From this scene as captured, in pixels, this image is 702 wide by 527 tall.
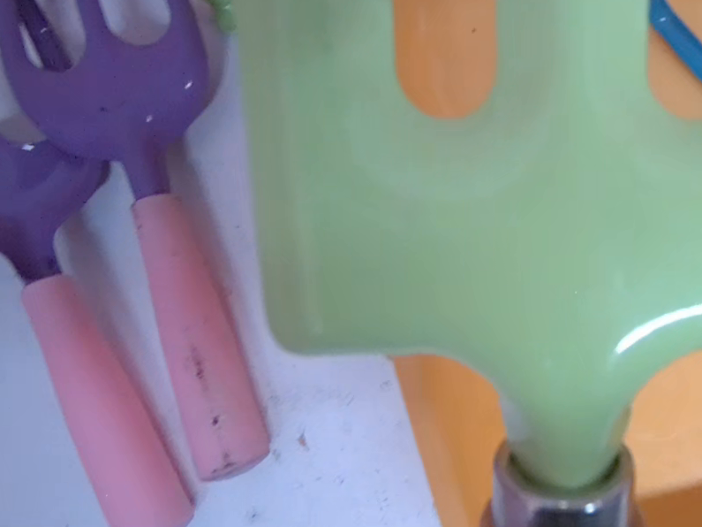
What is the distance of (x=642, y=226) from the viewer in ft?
0.189

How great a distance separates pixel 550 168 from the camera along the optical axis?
6.0cm

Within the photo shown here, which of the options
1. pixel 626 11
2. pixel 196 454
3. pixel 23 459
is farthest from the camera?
pixel 23 459

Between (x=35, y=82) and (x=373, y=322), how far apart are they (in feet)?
0.787

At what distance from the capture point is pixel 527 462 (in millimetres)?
68

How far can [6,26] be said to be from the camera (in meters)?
0.275

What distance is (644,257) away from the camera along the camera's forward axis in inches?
2.27

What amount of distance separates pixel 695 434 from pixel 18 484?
27.7 cm

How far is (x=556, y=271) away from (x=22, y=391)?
0.289 metres

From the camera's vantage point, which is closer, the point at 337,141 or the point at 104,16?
the point at 337,141

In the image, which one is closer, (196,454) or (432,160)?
(432,160)

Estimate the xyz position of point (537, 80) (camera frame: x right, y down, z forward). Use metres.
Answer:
(0.019, -0.018, 0.060)

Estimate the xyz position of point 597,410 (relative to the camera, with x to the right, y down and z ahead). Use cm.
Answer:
(2.7, 1.5, 6.1)

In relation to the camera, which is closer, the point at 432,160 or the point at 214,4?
the point at 432,160

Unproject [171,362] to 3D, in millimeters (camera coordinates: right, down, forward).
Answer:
(-60, 34, 250)

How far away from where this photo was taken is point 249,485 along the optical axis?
0.864 feet

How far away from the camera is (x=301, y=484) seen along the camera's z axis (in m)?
0.254

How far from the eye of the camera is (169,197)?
0.257 meters

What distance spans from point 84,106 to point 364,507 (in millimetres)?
174

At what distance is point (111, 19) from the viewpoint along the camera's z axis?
0.291m

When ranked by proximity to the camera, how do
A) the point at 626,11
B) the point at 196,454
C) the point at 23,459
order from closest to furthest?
the point at 626,11, the point at 196,454, the point at 23,459

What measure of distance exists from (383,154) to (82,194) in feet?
0.783
